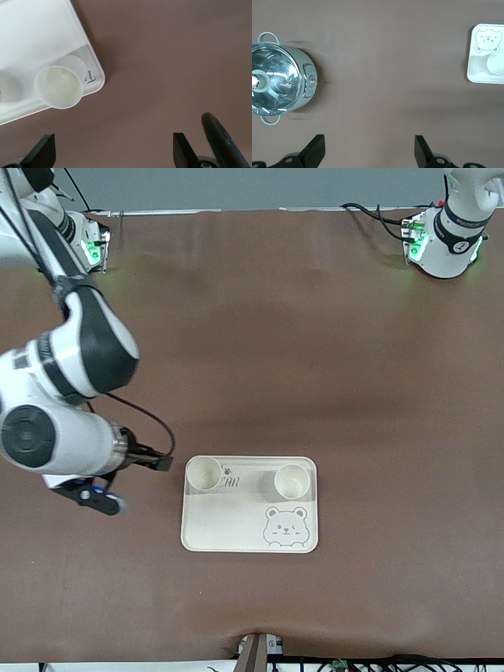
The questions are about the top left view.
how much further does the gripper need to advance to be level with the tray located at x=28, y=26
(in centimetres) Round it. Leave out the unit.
21
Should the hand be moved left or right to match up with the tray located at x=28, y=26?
left
